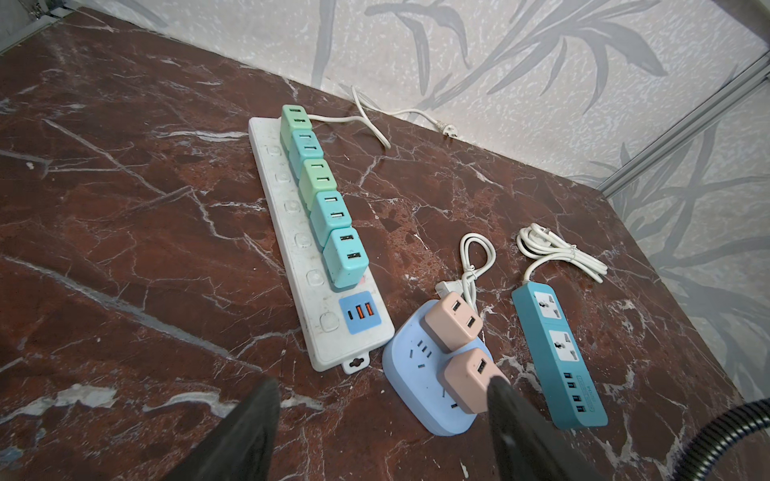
> Suppose the teal power strip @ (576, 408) and the teal plug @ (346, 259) switched positions. On which side of the teal plug would the teal power strip then be, right or left?
Left
> Which way should the gripper drift, left or right, to bump into the teal power strip?
Right
